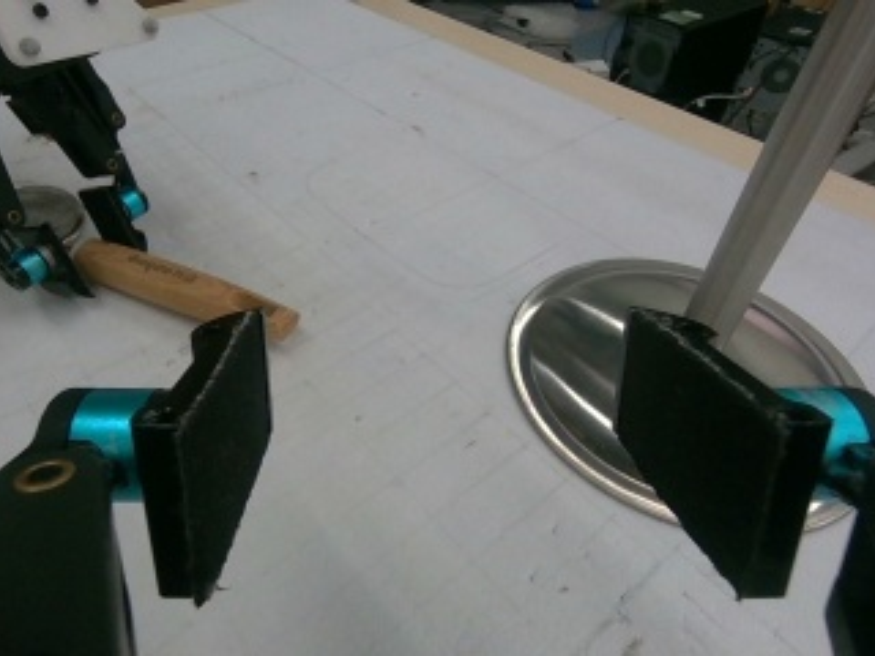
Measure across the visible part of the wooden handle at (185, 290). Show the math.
Actual span ≈ 2.1 cm
Endpoints: (177, 313), (193, 269)
Apparent span = √((193 − 177)² + (313 − 269)²) = 47 px
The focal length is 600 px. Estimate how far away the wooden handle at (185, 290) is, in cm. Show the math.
Depth = focal length × actual span / apparent span = 600 × 2.1 / 47 = 26.8 cm
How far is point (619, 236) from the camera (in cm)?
31.8
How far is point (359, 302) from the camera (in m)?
0.281
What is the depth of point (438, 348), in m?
0.260
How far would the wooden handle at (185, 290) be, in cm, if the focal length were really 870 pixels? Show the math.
Depth = focal length × actual span / apparent span = 870 × 2.1 / 47 = 38.9 cm
